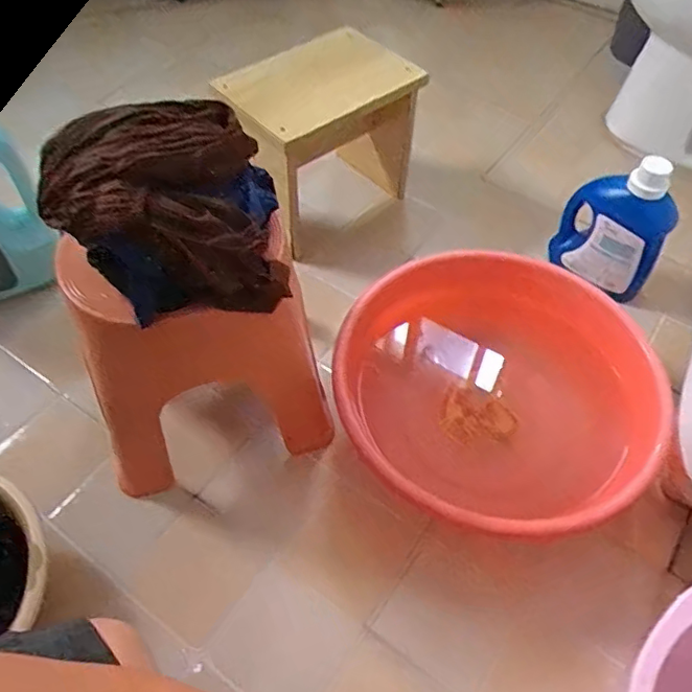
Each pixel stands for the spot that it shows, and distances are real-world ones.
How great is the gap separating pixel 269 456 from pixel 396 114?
64.5 cm

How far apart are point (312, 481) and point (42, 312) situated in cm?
50.6

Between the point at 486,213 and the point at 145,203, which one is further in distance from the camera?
the point at 486,213

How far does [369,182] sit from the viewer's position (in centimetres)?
123.3

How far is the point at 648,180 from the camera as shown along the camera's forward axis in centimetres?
97.7

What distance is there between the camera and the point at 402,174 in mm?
1276

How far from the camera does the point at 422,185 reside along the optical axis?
1.33 m

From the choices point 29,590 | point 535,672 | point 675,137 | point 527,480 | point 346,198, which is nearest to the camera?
point 29,590

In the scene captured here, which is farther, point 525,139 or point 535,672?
point 525,139

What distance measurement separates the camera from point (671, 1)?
4.033 feet

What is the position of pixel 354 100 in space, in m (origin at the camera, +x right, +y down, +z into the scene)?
(0.015, -0.404, 1.008)

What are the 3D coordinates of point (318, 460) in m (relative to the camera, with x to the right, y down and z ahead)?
(-0.042, 0.175, 0.937)

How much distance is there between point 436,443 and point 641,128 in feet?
3.15

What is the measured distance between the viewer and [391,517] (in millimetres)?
895

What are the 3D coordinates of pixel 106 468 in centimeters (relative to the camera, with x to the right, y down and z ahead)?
(-34.7, 17.8, 88.5)

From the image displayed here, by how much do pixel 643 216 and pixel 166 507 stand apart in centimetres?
88.6

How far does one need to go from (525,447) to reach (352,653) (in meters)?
0.39

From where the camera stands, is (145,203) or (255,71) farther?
(255,71)

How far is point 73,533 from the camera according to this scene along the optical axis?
92.4 cm

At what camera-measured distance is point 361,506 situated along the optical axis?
0.92 metres

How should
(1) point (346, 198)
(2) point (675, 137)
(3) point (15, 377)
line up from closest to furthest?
(3) point (15, 377) < (1) point (346, 198) < (2) point (675, 137)

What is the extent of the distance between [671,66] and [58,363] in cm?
137.1

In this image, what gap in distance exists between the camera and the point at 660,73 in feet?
4.38
